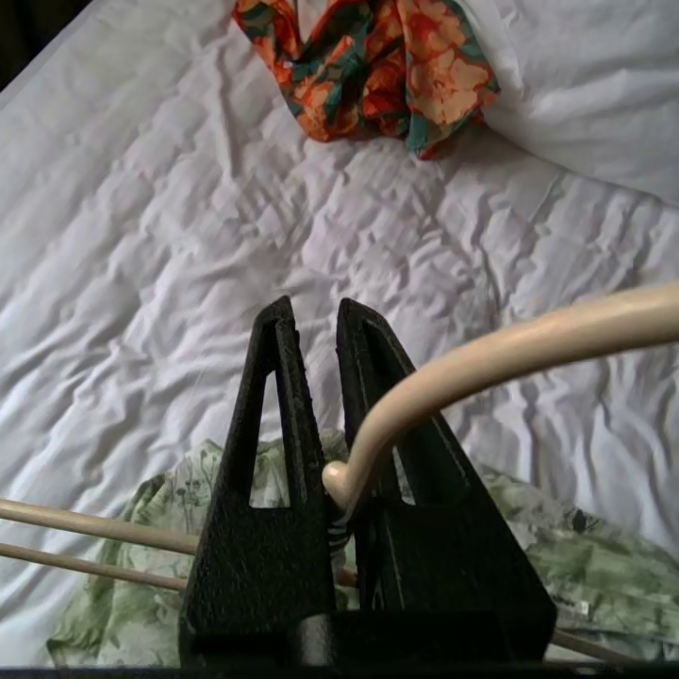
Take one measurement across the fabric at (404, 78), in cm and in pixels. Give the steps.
True span ≈ 27.2 cm
Opposite edges: (275, 78), (493, 78)
Span in the image = 493 − 275 = 218 px
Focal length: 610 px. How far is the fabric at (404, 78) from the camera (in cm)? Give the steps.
Distance = focal length × true span ÷ span in the image = 610 × 27.2 ÷ 218 = 76.1 cm
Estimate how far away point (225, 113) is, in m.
0.78
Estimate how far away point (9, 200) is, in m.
0.71
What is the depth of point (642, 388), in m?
0.64
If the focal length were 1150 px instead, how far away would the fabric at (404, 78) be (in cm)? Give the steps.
Distance = focal length × true span ÷ span in the image = 1150 × 27.2 ÷ 218 = 143.5 cm
